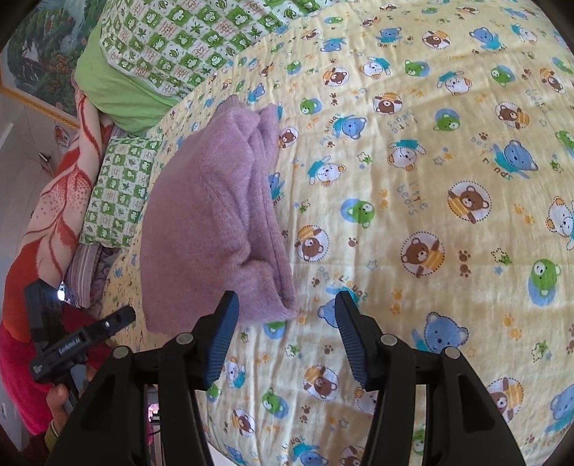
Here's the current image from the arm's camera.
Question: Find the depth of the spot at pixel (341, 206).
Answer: About 7.3 inches.

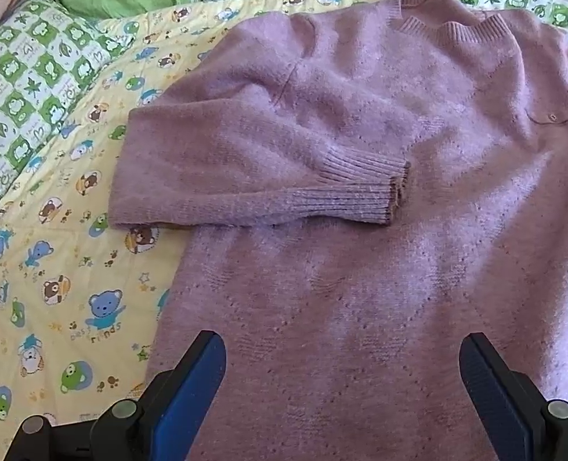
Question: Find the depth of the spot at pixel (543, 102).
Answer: About 11.5 inches.

